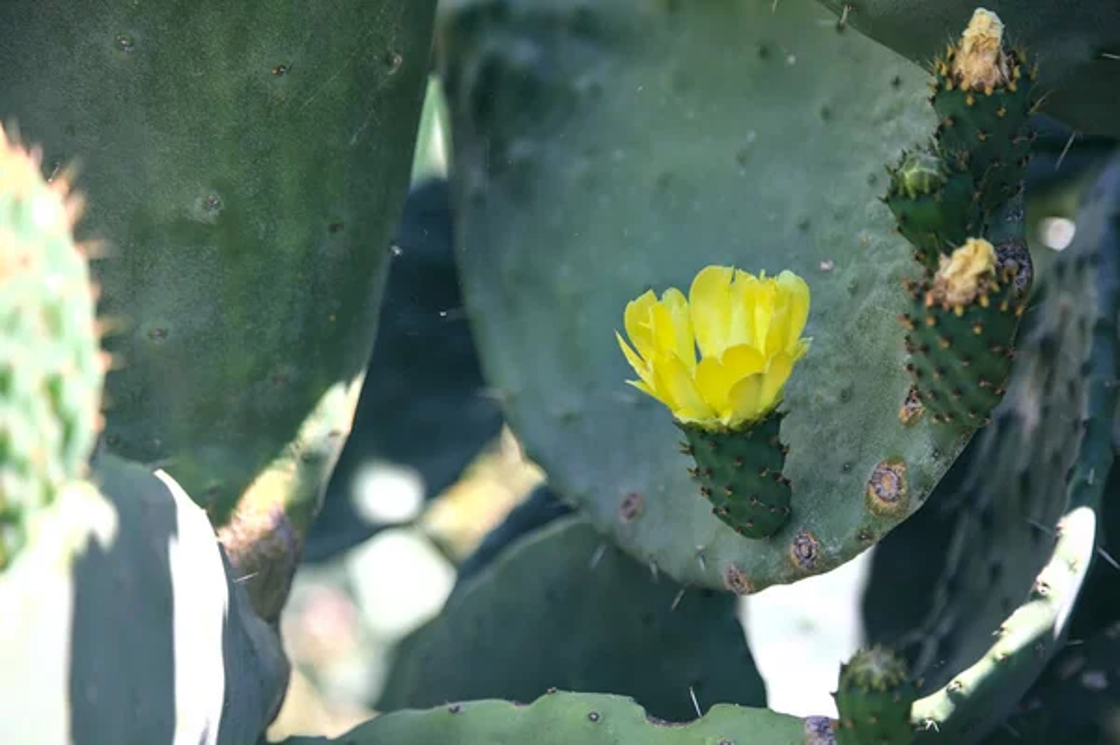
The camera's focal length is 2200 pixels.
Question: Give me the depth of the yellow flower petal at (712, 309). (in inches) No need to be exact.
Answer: approximately 30in

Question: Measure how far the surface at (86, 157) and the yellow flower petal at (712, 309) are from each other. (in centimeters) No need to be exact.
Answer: approximately 24cm

